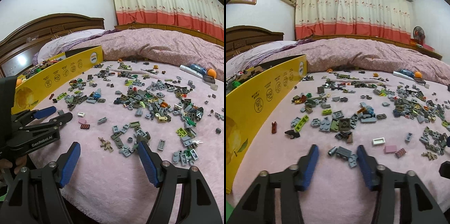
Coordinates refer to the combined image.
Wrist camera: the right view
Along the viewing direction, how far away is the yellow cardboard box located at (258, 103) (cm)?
14.8 cm

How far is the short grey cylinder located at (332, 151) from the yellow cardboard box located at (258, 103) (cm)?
15.2 cm

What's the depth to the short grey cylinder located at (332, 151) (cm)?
11.3 cm

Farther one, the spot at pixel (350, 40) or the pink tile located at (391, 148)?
the spot at pixel (350, 40)

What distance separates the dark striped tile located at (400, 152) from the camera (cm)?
10.7 cm

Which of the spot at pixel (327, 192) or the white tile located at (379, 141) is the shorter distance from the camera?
the spot at pixel (327, 192)

